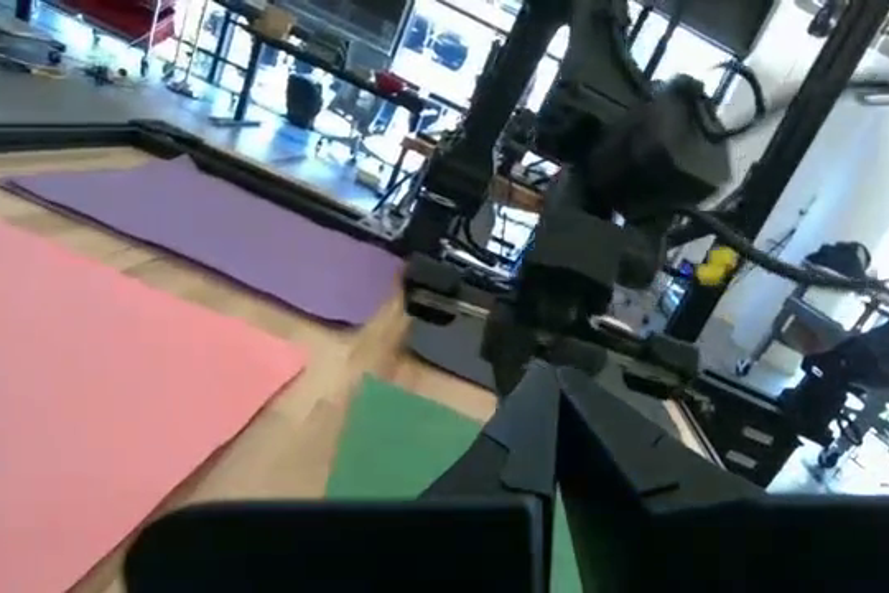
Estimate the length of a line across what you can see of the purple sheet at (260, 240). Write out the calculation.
Real span: about 30.9 cm
Edges: (92, 171), (390, 294)
Span in the image = sqrt((390 - 92)^2 + (294 - 171)^2) = 322 px
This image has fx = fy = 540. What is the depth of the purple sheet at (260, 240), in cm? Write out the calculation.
Distance from the camera = focal length * real span / span in the image = 540 * 30.9 / 322 = 51.8 cm
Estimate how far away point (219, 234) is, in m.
0.511
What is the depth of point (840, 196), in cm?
330.8
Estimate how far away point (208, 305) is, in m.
0.398
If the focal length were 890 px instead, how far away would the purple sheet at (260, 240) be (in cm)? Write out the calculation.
Distance from the camera = focal length * real span / span in the image = 890 * 30.9 / 322 = 85.4 cm
